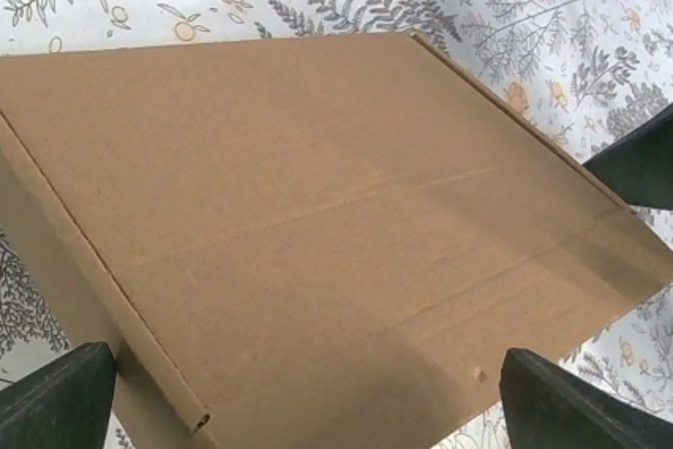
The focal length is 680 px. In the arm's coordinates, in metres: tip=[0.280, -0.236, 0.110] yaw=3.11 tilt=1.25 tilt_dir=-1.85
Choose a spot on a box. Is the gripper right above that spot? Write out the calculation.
Box: pixel (296, 218)
Where the gripper would land: (304, 361)
Gap right in the image ≈ 0.011 m
Gap up in the image ≈ 0.042 m
Image right, in the arm's axes = (cos(yaw), sin(yaw)) = (cos(3.11), sin(3.11)) = (-1.000, 0.032)
Image up, in the arm's axes = (-sin(yaw), cos(yaw)) = (-0.032, -1.000)
Move = gap right × image right + gap up × image up = 0.011 × (-1.000, 0.032) + 0.042 × (-0.032, -1.000) = (-0.012, -0.042) m
New position = tip + move = (0.280, -0.236) + (-0.012, -0.042) = (0.268, -0.278) m
Length of the move = √((-0.012)² + (-0.042)²) = 0.044 m
Lined up (within 0.02 m)? 0.044 ≥ 0.02, so no
